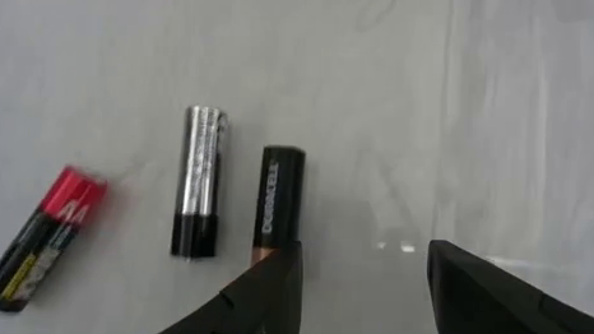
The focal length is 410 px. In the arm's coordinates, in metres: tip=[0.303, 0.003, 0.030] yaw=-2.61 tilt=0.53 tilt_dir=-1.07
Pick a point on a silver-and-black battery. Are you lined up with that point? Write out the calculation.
Silver-and-black battery: at (195, 230)
Spot straight below the gripper: (353, 260)
Error right in the picture ≈ -0.049 m
Error up in the picture ≈ 0.009 m
Picture right, in the arm's axes = (cos(yaw), sin(yaw)) = (cos(-2.61), sin(-2.61)) = (-0.862, -0.507)
Picture up, in the arm's axes = (-sin(yaw), cos(yaw)) = (0.507, -0.862)
Move = error right · picture right + error up · picture up = -0.049 · (-0.862, -0.507) + 0.009 · (0.507, -0.862) = (0.047, 0.017) m
Target = tip + move = (0.303, 0.003) + (0.047, 0.017) = (0.350, 0.020) m
Length of the move = √(0.047² + 0.017²) = 0.050 m
Lined up (within 0.02 m)? 0.050 ≥ 0.02, so no
